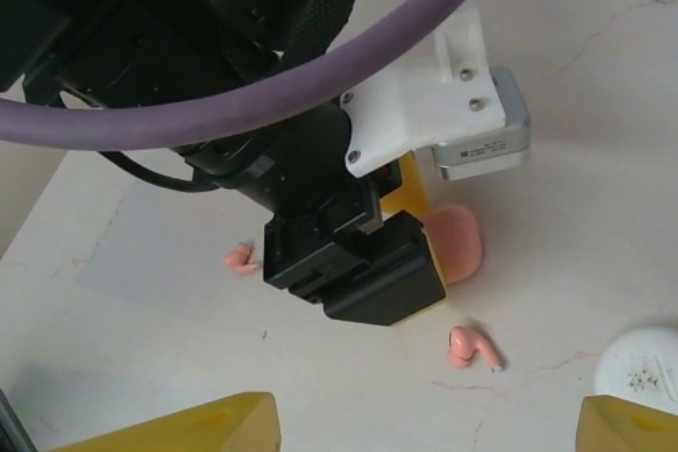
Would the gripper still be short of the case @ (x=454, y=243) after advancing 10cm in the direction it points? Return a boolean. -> True
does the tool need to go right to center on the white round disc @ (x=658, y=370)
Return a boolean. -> True
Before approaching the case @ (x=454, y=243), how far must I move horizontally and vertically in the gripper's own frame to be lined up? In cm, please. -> 1.5cm to the right and 6.9cm down
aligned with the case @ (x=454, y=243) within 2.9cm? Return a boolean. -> False
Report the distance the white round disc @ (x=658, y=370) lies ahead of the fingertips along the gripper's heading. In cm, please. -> About 10.1cm
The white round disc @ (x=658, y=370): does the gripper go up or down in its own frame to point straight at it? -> Down
